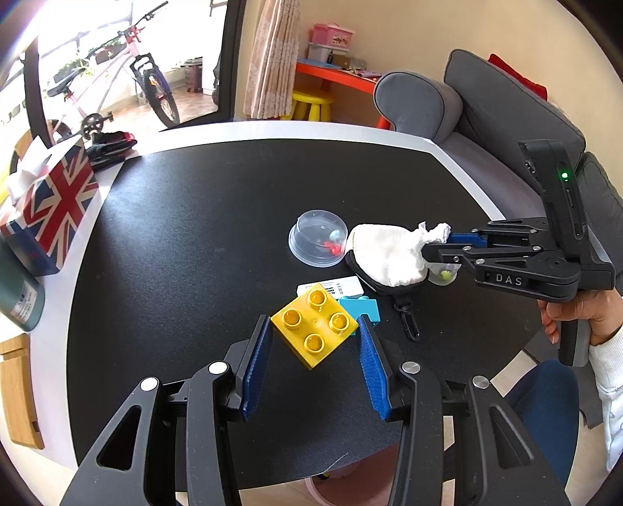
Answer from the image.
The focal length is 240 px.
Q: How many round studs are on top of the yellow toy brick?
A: Four
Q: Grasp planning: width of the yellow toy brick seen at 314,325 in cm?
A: approx. 3.1cm
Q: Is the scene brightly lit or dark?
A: Brightly lit
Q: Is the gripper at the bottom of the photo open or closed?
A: Open
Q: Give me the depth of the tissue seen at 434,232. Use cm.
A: approx. 21.2cm
